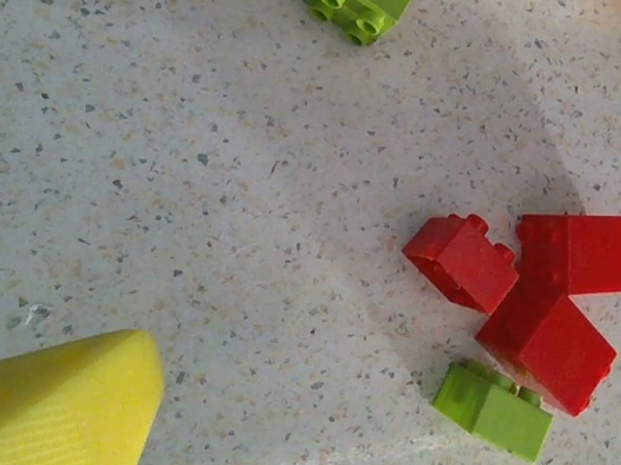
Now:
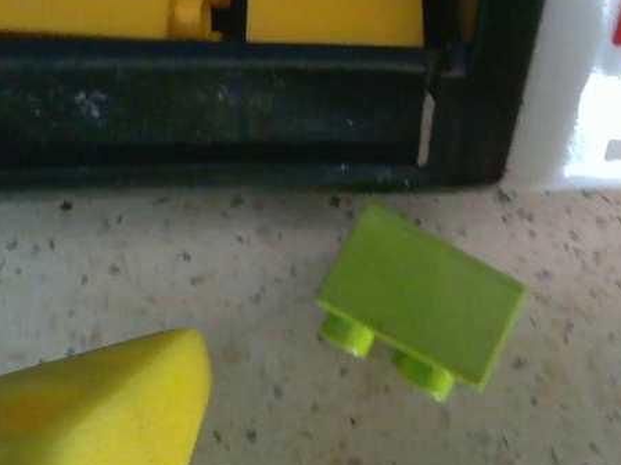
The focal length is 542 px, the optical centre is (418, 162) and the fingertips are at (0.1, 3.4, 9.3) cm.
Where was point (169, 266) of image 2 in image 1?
out of view
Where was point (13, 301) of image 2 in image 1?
out of view
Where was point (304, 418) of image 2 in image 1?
[293, 62]
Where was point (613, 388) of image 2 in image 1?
[454, 74]
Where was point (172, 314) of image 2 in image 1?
out of view
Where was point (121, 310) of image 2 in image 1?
out of view
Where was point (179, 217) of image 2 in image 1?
out of view
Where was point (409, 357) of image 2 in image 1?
[365, 9]
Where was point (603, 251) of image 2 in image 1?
[455, 4]
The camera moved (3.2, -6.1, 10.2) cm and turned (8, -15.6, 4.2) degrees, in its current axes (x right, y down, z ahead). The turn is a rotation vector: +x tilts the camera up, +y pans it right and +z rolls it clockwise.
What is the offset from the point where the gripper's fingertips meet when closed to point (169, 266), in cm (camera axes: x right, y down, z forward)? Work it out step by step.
Same point in image 1: out of view, so can't triangulate
Estimated depth ≈ 11.5 cm
Right of the camera = (x − centre x) × depth / focal length = (169 − 418) × 11.5 / 542 = -5.3 cm
Down from the camera = (y − centre y) × depth / focal length = (266 − 162) × 11.5 / 542 = 2.2 cm
Offset = (right, down, depth) − fingertips = (-5.3, 2.2, 11.5) − (0.1, 3.4, 9.3) = (-5.4, -1.2, 2.2) cm
Would the fingertips close on that exact spot? no
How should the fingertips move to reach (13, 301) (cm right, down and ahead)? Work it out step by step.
Same point in image 1: out of view, so can't triangulate
Estimated depth ≈ 11.0 cm
Right of the camera ≈ -8.4 cm
Down from the camera ≈ 2.9 cm
Offset = (right, down, depth) − fingertips = (-8.4, 2.9, 11.0) − (0.1, 3.4, 9.3) = (-8.5, -0.5, 1.7) cm
Would the fingertips close on that exact spot? no
